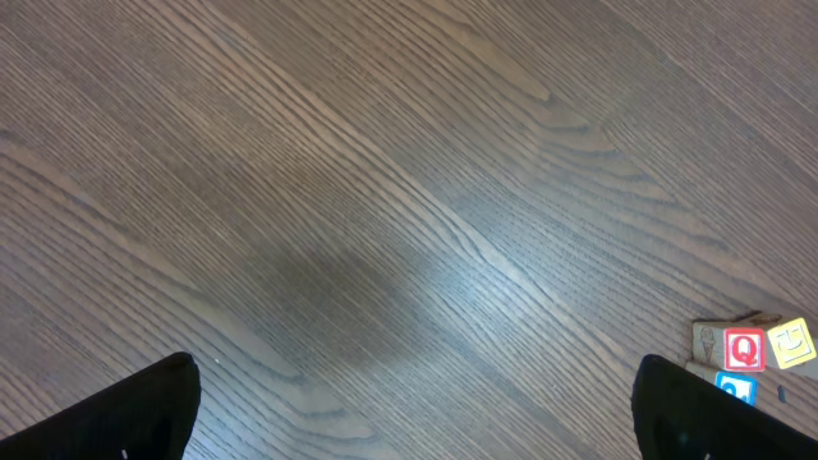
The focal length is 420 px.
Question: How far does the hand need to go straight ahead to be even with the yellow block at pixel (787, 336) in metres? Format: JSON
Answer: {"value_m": 0.163}

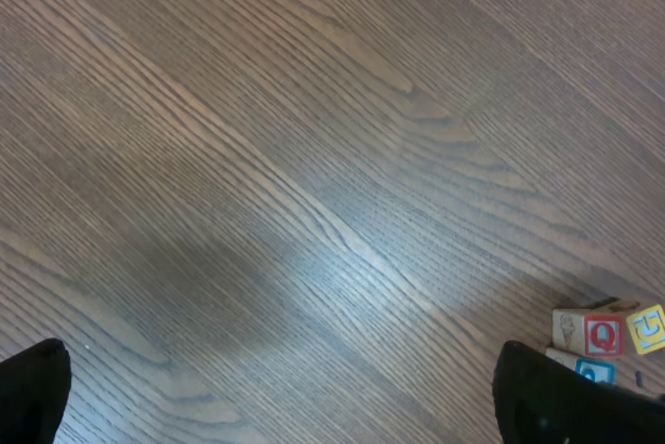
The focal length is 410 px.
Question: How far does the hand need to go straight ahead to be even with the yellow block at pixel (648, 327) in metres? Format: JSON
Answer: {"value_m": 0.162}

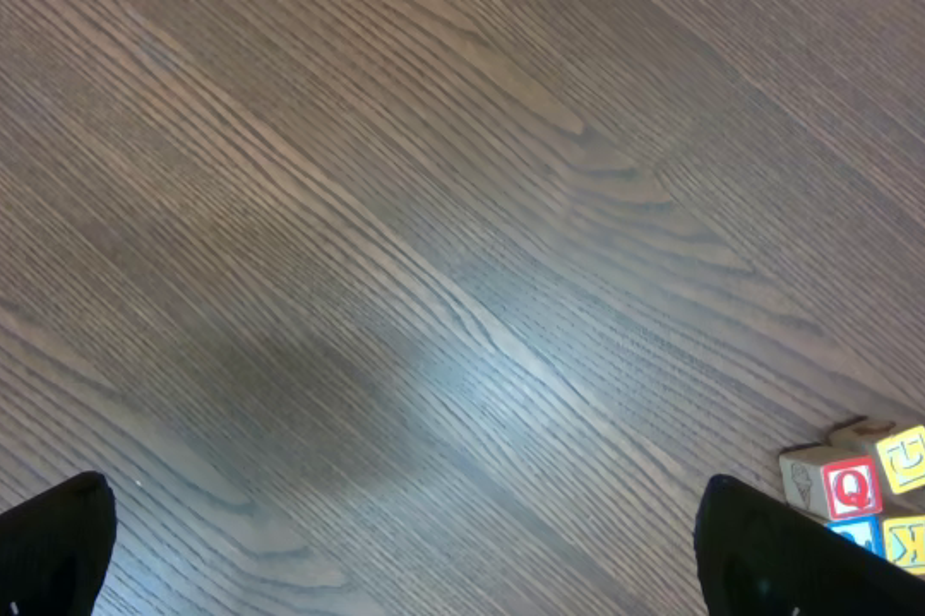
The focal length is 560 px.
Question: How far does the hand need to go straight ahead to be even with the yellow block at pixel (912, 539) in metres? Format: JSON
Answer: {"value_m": 0.140}

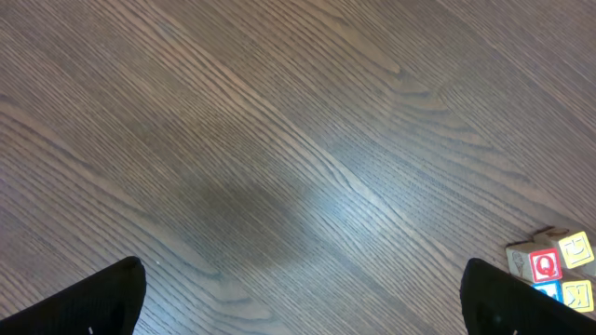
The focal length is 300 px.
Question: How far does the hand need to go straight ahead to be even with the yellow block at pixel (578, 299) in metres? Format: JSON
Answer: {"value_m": 0.138}

